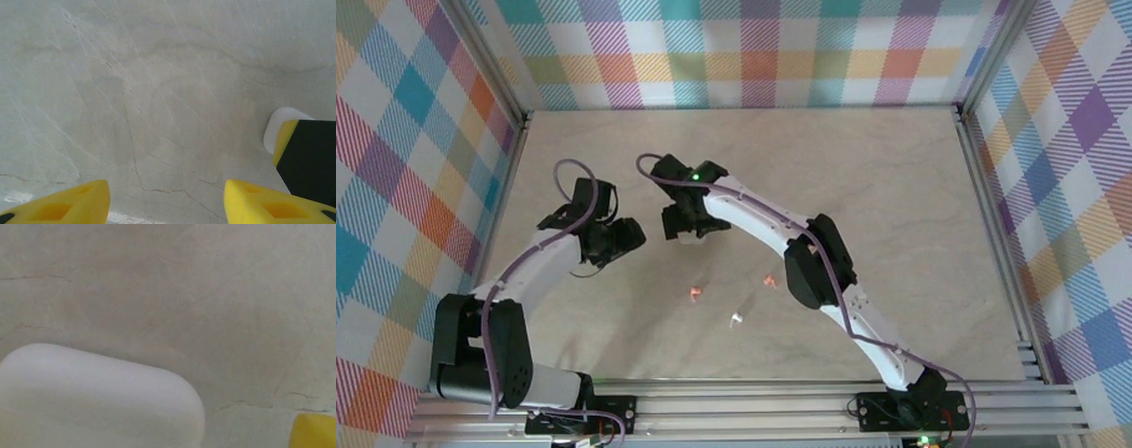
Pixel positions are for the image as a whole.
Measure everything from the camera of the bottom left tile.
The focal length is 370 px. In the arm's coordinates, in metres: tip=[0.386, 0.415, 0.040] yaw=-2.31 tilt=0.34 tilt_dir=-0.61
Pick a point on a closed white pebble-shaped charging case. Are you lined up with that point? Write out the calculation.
Closed white pebble-shaped charging case: at (95, 441)
Going straight down, the gripper lands at: (125, 424)
Gap right in the image ≈ -0.008 m
Gap up in the image ≈ -0.006 m
Image right, in the arm's axes = (cos(yaw), sin(yaw)) = (cos(-2.31), sin(-2.31)) = (-0.674, -0.739)
Image up, in the arm's axes = (-sin(yaw), cos(yaw)) = (0.739, -0.674)
Move = gap right × image right + gap up × image up = -0.008 × (-0.674, -0.739) + (-0.006) × (0.739, -0.674) = (0.001, 0.010) m
New position = tip + move = (0.386, 0.415) + (0.001, 0.010) = (0.387, 0.425) m
Distance to move = √(0.001² + 0.010²) = 0.010 m
Lined up (within 0.02 m)? 0.010 < 0.02, so yes
